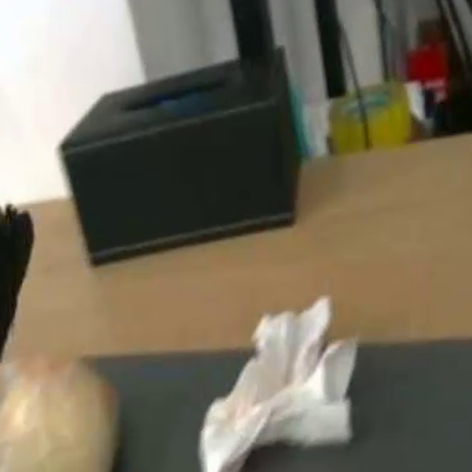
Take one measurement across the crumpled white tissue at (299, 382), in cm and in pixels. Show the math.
Physical span ≈ 9.8 cm
Opposite edges: (199, 442), (356, 349)
Span in pixels = √((356 - 199)² + (442 - 349)²) = 182 px
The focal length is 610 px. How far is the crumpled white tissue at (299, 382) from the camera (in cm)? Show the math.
Distance = focal length · physical span / span in pixels = 610 · 9.8 / 182 = 32.8 cm
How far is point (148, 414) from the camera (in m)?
0.39
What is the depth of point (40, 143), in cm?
74.9
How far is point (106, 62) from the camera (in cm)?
68.5
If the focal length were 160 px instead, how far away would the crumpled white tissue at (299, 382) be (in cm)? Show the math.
Distance = focal length · physical span / span in pixels = 160 · 9.8 / 182 = 8.6 cm
